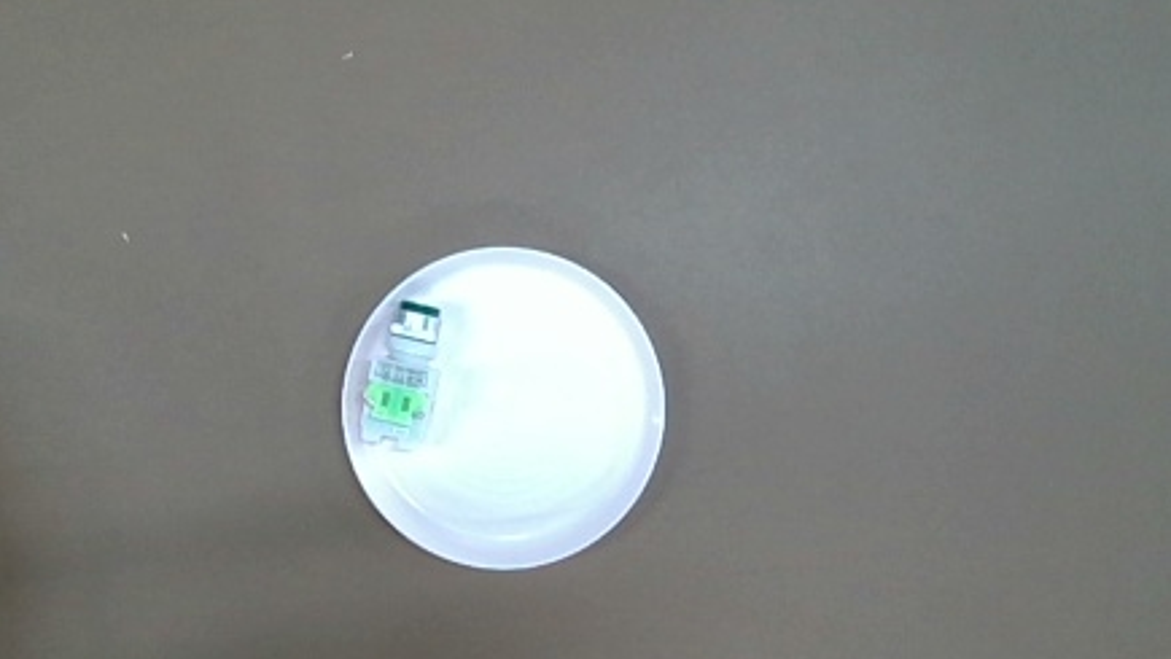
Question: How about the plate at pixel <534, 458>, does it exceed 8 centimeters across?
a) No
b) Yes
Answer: b

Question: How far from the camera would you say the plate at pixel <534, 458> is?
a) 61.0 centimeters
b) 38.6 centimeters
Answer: a

